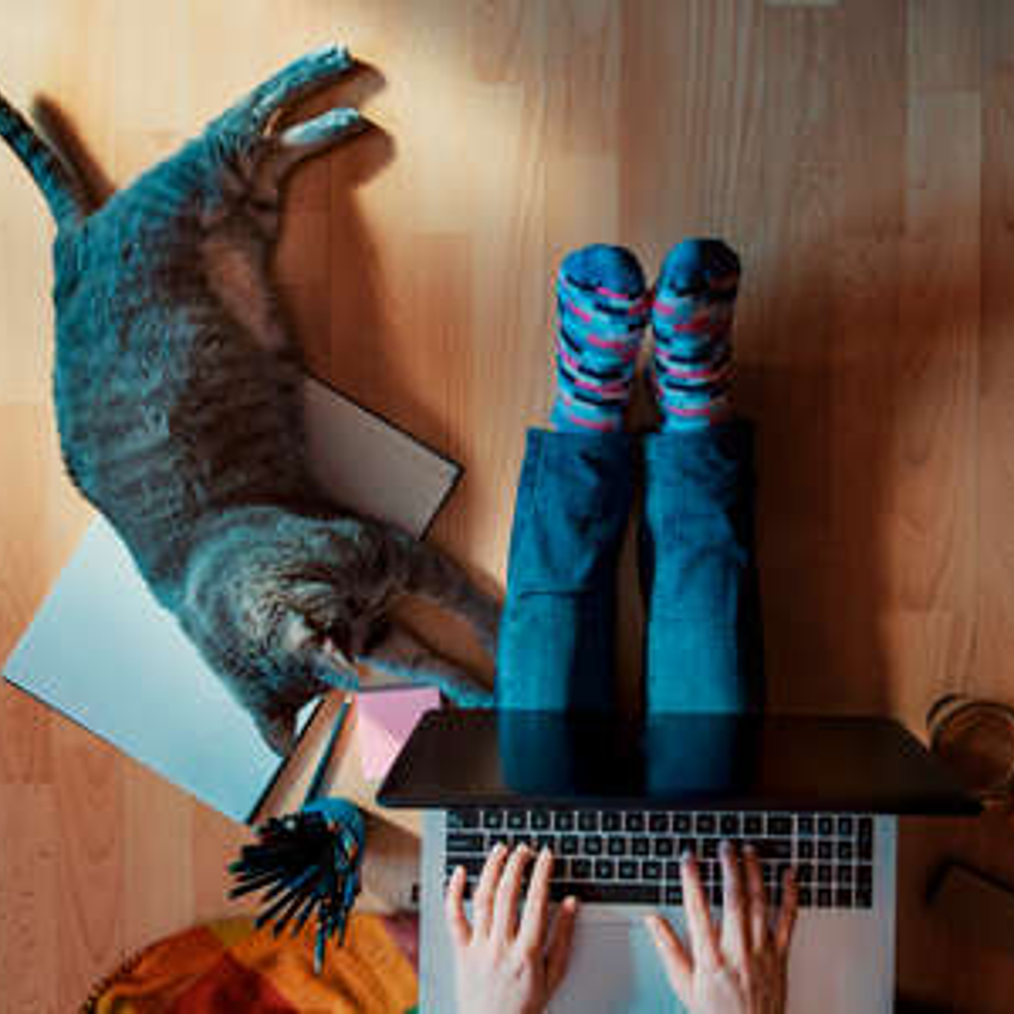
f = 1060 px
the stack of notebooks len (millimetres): 415
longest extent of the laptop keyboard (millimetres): 326
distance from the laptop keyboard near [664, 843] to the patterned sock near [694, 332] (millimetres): 421
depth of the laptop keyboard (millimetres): 819
